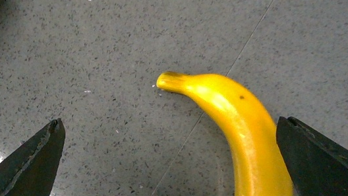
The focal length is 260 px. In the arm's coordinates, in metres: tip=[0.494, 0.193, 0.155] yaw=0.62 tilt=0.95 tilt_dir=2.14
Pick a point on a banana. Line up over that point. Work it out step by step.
Banana: at (240, 129)
Spot straight below the gripper: (139, 156)
Error right in the image ≈ 0.076 m
Error up in the image ≈ 0.018 m
Image right, in the arm's axes = (cos(yaw), sin(yaw)) = (cos(0.62), sin(0.62)) = (0.814, 0.581)
Image up, in the arm's axes = (-sin(yaw), cos(yaw)) = (-0.581, 0.814)
Move = error right × image right + error up × image up = 0.076 × (0.814, 0.581) + 0.018 × (-0.581, 0.814) = (0.051, 0.059) m
New position = tip + move = (0.494, 0.193) + (0.051, 0.059) = (0.545, 0.252) m
Distance to move = √(0.051² + 0.059²) = 0.078 m
Lined up before moving (within 0.02 m)? 0.078 ≥ 0.02, so no
